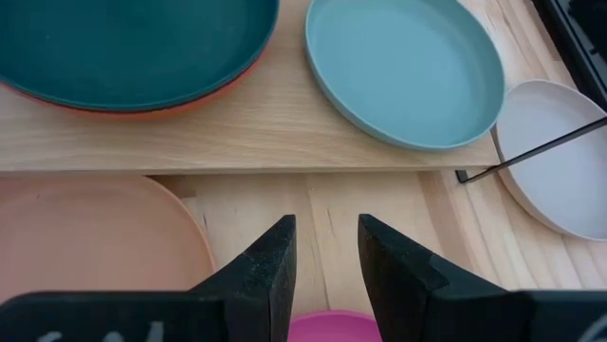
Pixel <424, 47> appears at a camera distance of 295 mm.
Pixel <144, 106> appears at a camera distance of 170 mm.
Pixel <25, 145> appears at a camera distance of 186 mm.
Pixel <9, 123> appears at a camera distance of 189 mm.
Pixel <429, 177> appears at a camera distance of 299 mm.
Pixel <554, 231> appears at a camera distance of 310 mm.
